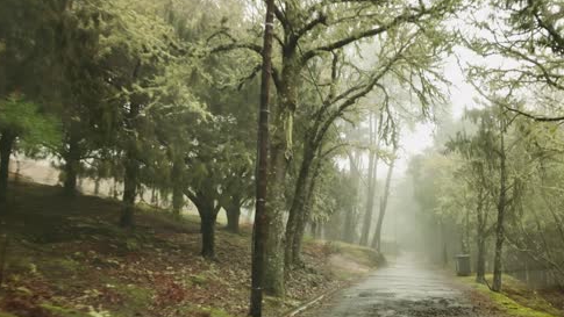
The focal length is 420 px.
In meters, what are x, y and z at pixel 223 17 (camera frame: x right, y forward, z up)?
(-1.43, 11.39, 3.62)

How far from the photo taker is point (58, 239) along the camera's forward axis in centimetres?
1204

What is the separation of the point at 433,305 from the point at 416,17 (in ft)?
25.6

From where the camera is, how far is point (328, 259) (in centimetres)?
2430

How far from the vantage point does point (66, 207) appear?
1624 cm

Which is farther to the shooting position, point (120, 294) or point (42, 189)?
point (42, 189)

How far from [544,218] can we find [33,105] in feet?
68.7

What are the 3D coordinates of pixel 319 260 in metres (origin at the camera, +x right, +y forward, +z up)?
(2.14, 22.84, -5.75)

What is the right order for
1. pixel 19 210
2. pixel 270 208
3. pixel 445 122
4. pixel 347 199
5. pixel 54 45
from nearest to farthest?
1. pixel 54 45
2. pixel 270 208
3. pixel 19 210
4. pixel 347 199
5. pixel 445 122

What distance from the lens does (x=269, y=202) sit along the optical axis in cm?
1081

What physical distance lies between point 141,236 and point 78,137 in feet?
17.5

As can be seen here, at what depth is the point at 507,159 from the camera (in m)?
17.2

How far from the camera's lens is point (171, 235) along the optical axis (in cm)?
1774

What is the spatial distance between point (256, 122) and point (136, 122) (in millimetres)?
4471

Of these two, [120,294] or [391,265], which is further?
[391,265]

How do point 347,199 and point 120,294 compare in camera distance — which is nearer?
point 120,294

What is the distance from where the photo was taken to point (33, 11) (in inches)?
333

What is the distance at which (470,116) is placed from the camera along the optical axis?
57.6 ft

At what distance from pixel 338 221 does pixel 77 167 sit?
102 feet

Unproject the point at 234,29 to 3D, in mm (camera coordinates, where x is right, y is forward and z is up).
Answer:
(-1583, 15477, 4533)

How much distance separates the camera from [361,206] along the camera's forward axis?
4774cm

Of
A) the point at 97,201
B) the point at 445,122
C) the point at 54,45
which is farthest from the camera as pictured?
the point at 445,122

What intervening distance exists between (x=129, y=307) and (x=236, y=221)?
15986mm
